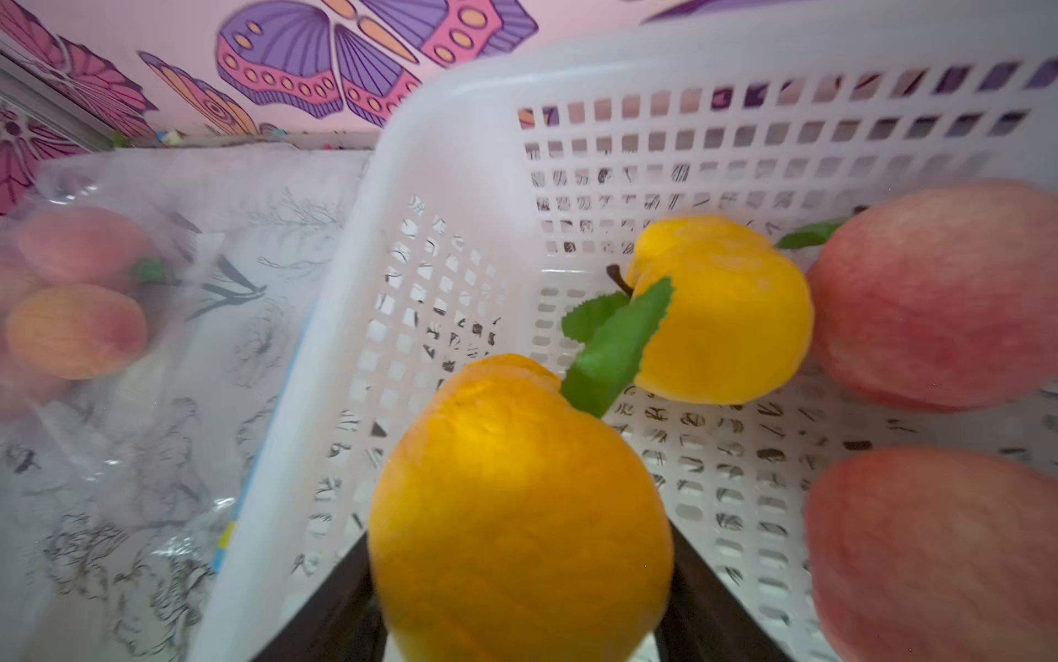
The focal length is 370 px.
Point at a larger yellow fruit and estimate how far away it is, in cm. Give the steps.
Location: (729, 343)
Edges: (714, 215), (727, 403)
Size in the image = √((727 - 714)² + (403 - 215)²) = 188 px
Real size ≈ 6.6 cm
Depth = focal length × real size / size in the image = 370 × 6.6 / 188 = 13.0 cm
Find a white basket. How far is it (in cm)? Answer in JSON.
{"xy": [497, 212], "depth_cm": 19.0}
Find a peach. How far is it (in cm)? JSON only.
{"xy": [934, 277], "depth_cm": 10.9}
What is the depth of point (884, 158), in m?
0.138
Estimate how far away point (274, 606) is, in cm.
10.9
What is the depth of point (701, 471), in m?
0.173
